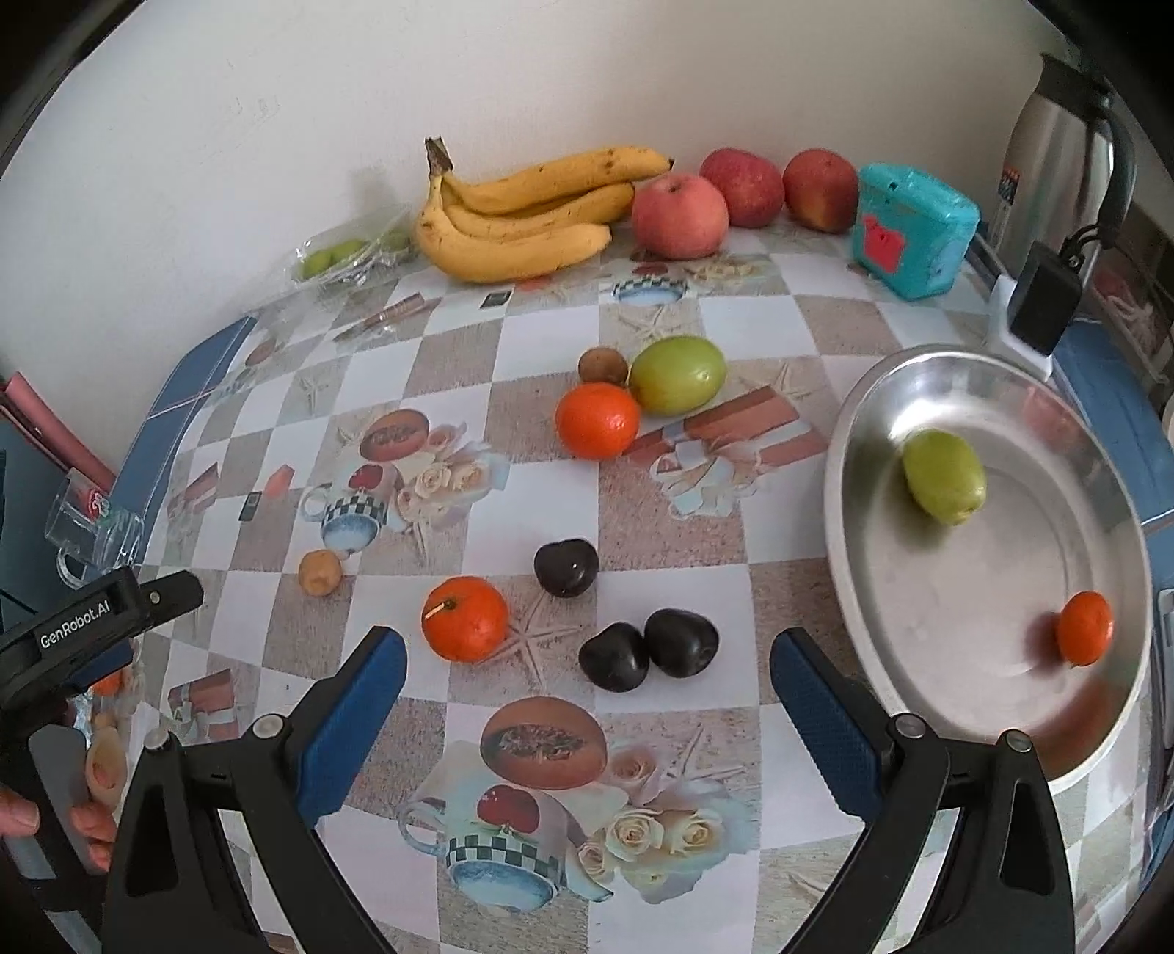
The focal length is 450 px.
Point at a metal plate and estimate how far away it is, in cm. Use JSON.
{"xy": [947, 610], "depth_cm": 15.0}
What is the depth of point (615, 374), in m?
0.23
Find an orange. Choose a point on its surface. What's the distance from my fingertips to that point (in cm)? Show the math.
Where the fingertips would meet: at (588, 628), depth ≈ 12.9 cm
Orange: at (596, 419), depth ≈ 19.9 cm
Ahead = object depth − fingertip depth = 19.9 − 12.9 = 7.0 cm
Right of the fingertips ≈ 0.4 cm
Down from the fingertips ≈ -7.5 cm
Distance = √(ahead² + right² + down²) = √(7.0² + 0.4² + (-7.5)²) = 10.3 cm
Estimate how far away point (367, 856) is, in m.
0.14
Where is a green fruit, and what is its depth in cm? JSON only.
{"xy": [679, 372], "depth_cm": 20.1}
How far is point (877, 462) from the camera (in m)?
0.18
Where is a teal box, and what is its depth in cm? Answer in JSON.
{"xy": [915, 227], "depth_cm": 19.2}
